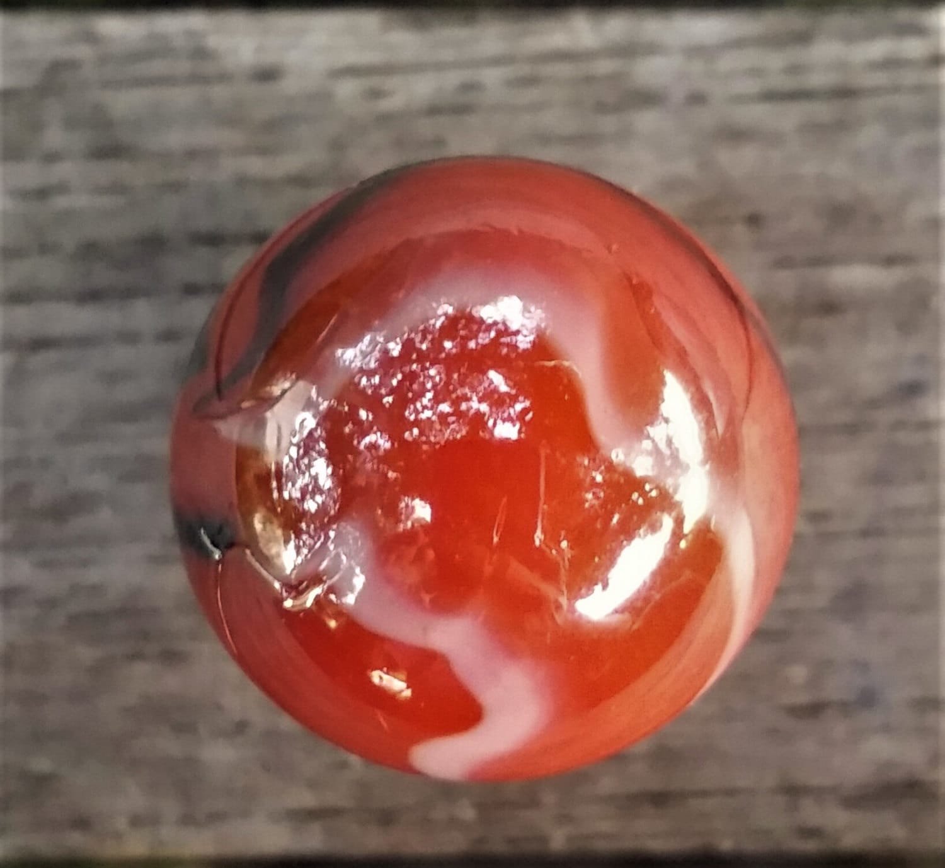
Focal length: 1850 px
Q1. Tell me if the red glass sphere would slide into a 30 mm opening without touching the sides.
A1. Yes

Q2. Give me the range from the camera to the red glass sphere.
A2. 46 mm

